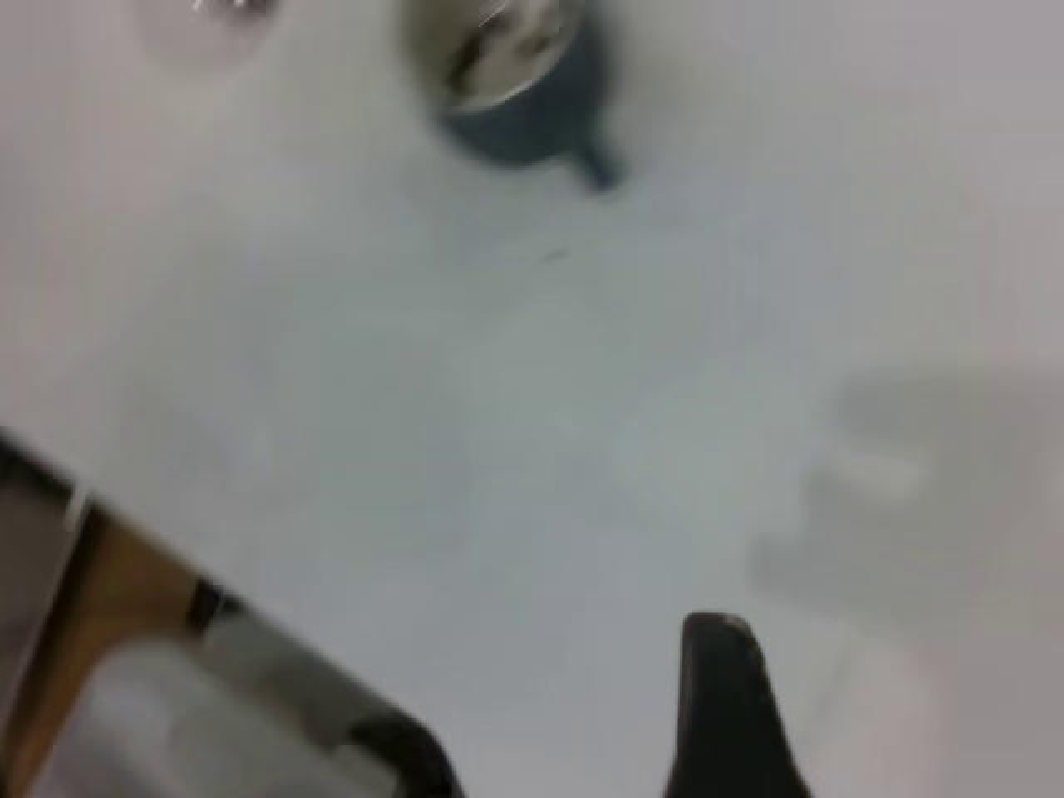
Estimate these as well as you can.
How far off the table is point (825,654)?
0.0 cm

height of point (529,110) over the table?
7.9 cm

